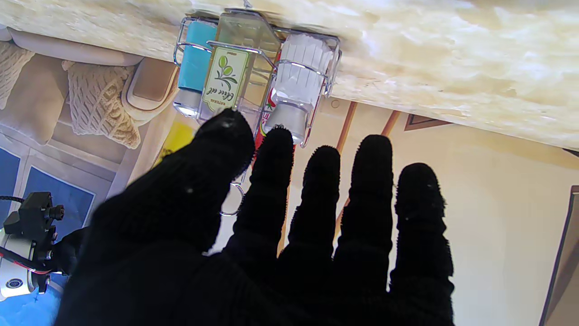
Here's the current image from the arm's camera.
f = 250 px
What's the range from the camera to the rack near (244, 50)? Answer: 20.2 cm.
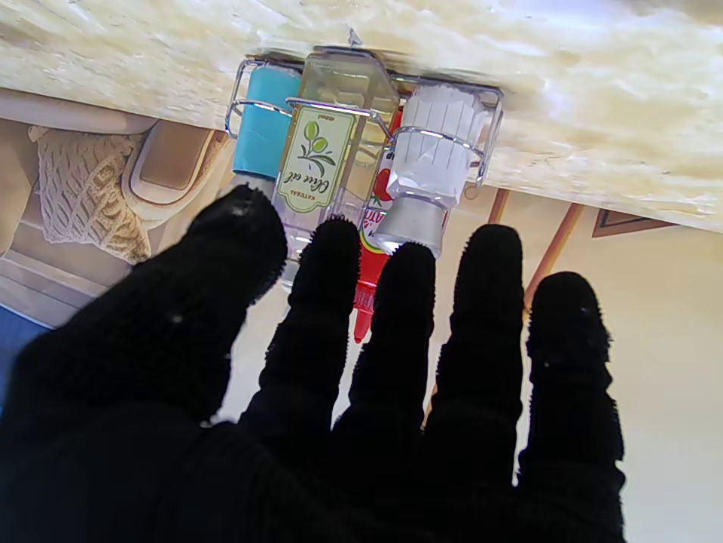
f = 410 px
What's the range from the camera to the teal shaker near (264, 124)? Answer: 23.9 cm.
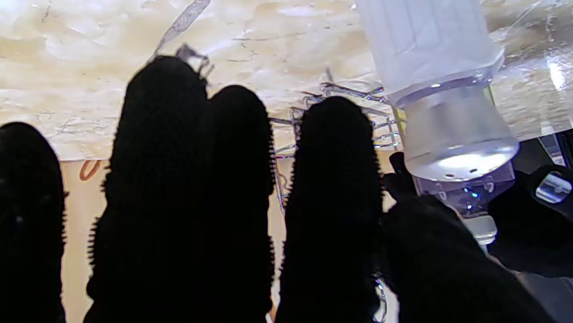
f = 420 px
What's the range from the camera to the spot at (340, 184)? Answer: 9.9 cm.
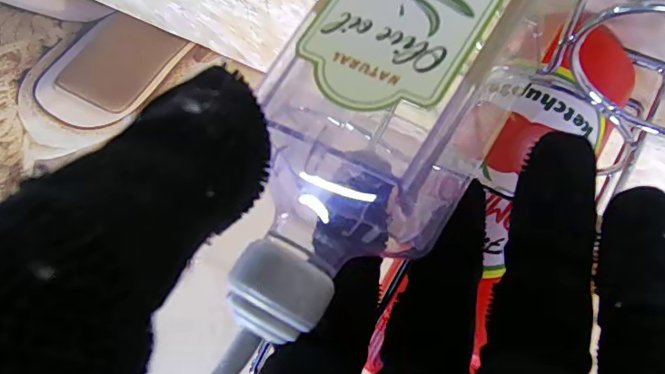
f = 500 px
What's the range from the camera to the red ketchup bottle near (546, 107)? Answer: 15.0 cm.
